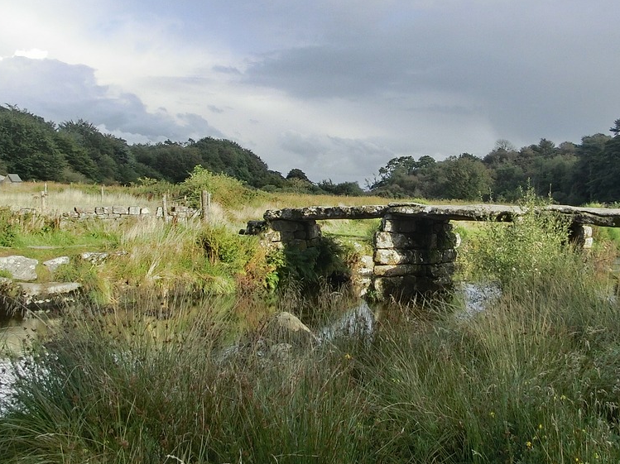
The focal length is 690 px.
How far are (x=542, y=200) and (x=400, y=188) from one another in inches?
1233

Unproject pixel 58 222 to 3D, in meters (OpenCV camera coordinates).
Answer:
(-5.80, -0.24, 16.69)

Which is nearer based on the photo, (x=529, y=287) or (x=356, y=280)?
(x=529, y=287)

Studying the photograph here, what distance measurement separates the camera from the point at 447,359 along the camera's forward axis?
16.1 feet

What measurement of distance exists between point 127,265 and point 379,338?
29.7ft

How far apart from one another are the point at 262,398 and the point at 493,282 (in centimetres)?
782

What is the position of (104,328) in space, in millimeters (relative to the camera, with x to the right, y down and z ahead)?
(-1350, 636, 4779)

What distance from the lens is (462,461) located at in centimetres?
376

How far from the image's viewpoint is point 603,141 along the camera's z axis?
4393cm

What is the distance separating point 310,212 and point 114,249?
445cm

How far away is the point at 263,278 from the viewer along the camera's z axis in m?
15.3

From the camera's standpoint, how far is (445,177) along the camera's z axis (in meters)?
41.2

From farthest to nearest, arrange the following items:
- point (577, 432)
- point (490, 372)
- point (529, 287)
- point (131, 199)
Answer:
point (131, 199) > point (529, 287) > point (490, 372) > point (577, 432)

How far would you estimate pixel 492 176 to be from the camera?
155 ft

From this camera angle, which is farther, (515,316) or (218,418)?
(515,316)

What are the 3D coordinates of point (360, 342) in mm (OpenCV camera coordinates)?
(448, 954, 6052)

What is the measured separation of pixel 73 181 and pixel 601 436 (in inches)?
1561

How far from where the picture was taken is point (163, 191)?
987 inches

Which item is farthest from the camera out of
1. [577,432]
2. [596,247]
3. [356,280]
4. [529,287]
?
[356,280]

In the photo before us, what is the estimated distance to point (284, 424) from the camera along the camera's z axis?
3208 mm

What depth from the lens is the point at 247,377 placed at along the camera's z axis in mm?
3640

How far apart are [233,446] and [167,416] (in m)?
0.45
